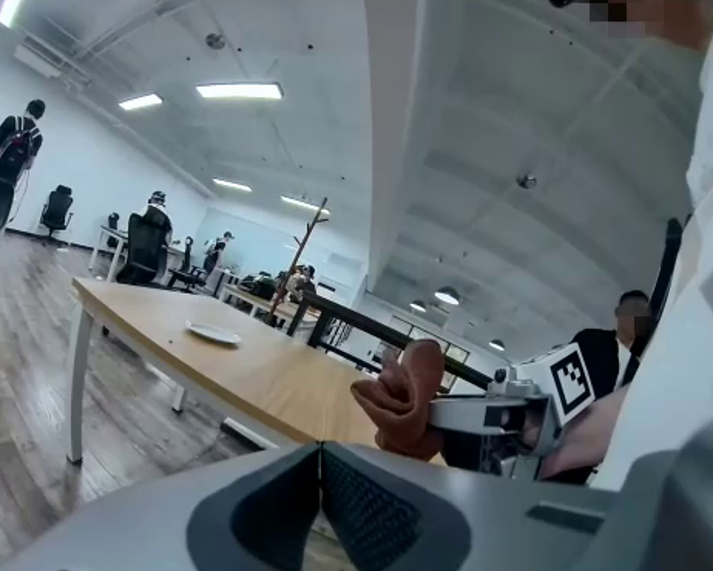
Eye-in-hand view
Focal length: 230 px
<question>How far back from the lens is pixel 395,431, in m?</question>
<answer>Looks like 0.18 metres.</answer>
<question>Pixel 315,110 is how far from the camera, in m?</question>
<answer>Looks like 3.46 metres.</answer>
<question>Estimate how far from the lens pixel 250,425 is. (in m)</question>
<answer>The camera is 0.36 metres from pixel 250,425.</answer>
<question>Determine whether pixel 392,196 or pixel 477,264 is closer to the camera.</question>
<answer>Pixel 392,196, I think.</answer>
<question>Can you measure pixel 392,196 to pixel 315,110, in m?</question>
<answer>The distance is about 2.48 metres.</answer>
